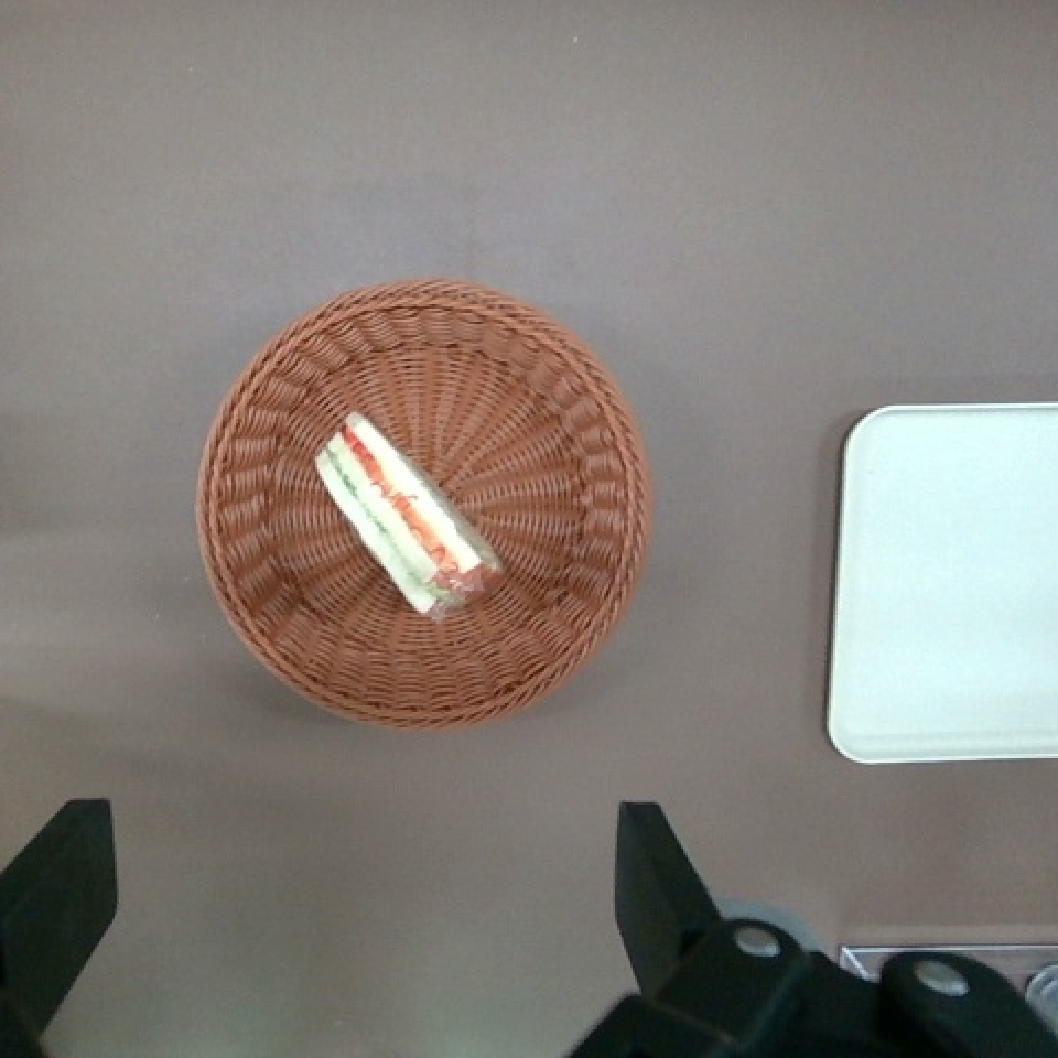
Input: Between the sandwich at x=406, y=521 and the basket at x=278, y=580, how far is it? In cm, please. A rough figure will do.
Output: My estimate is 14 cm.
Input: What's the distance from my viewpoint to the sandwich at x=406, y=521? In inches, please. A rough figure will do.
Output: Close to 20 in.
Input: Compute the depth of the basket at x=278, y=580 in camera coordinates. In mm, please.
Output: About 596 mm.
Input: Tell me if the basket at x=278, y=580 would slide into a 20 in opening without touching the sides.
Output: Yes.
